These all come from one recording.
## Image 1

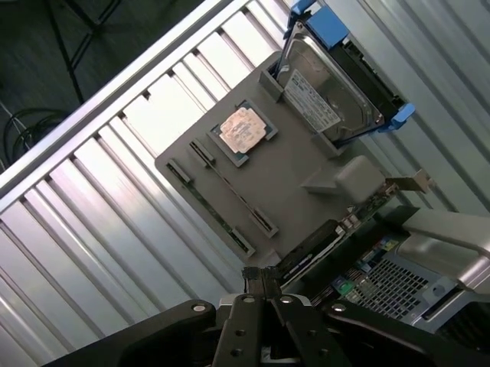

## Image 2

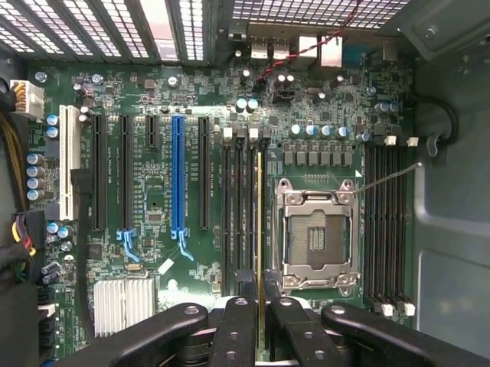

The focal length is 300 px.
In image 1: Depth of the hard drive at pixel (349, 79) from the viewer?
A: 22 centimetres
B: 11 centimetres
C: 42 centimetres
A

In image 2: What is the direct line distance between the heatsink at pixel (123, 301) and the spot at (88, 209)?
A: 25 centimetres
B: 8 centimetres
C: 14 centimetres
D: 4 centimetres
B

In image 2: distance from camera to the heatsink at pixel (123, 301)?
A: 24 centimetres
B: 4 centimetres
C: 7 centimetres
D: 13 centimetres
A

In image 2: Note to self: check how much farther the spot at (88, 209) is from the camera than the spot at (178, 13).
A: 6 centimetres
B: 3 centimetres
A

